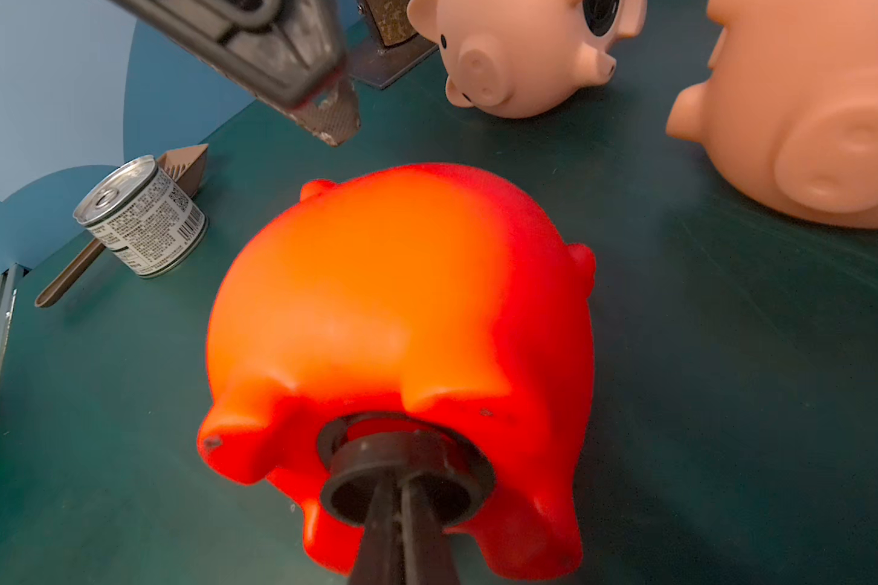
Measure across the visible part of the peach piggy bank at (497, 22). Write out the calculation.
Actual size ≈ 14.8 cm
Endpoints: (411, 22), (643, 22)
Apparent size = 643 − 411 = 232 px
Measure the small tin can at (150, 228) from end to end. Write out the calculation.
Actual size ≈ 9.8 cm
Endpoints: (105, 178), (180, 261)
Apparent size = √((180 − 105)² + (261 − 178)²) = 112 px
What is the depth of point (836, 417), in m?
0.12
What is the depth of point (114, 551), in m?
0.19
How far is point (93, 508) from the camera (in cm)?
21.1
